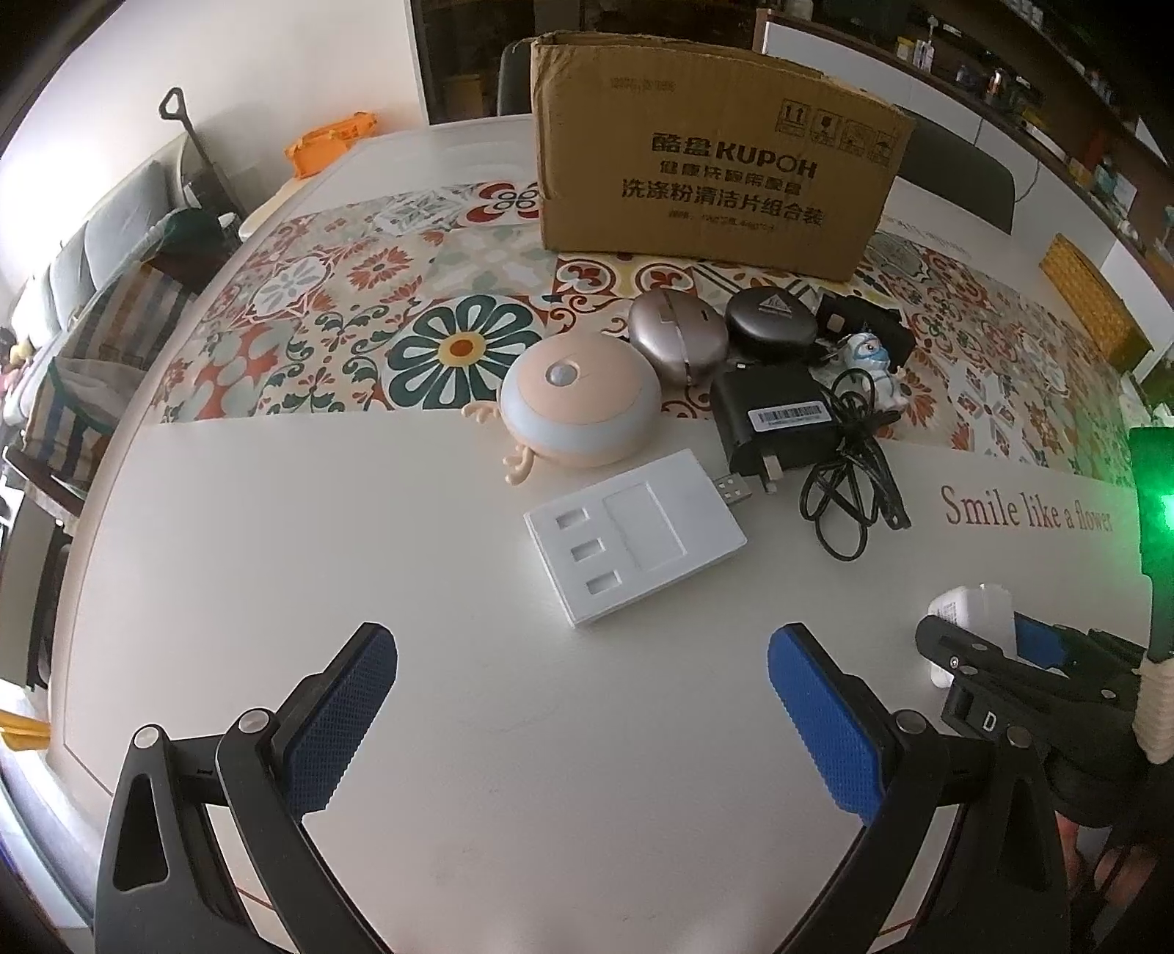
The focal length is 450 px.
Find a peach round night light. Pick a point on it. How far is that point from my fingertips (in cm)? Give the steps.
Where the fingertips would meet: pixel (581, 616), depth ≈ 13.1 cm
Peach round night light: pixel (580, 401), depth ≈ 17.8 cm
Ahead = object depth - fingertip depth = 17.8 - 13.1 = 4.7 cm
Right of the fingertips ≈ 0.0 cm
Down from the fingertips ≈ -7.4 cm
Distance = √(ahead² + right² + down²) = √(4.7² + 0.0² + (-7.4)²) = 8.8 cm
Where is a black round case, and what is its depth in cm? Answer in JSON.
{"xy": [771, 316], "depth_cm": 21.2}
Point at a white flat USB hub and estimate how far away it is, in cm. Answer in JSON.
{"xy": [635, 536], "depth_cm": 16.8}
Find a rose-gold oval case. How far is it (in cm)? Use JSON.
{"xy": [676, 335], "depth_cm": 20.2}
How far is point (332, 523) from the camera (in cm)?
18.9
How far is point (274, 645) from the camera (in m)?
0.162
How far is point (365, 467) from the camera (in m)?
0.203
